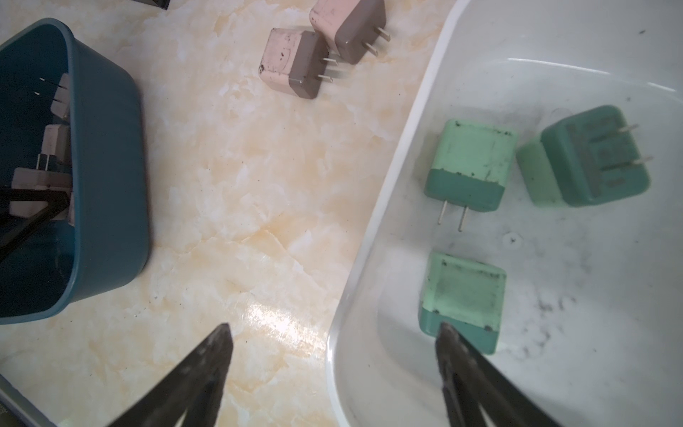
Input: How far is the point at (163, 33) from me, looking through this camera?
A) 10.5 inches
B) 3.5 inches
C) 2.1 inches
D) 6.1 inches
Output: A
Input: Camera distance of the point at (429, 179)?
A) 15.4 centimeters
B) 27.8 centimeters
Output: A
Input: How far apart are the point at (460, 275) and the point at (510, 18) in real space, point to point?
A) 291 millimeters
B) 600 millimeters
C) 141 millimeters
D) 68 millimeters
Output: C
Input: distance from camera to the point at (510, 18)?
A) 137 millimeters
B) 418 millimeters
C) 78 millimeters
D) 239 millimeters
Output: A
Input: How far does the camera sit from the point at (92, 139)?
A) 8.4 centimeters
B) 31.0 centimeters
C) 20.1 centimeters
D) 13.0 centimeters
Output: C
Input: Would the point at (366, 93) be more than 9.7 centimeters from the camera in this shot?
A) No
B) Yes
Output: B
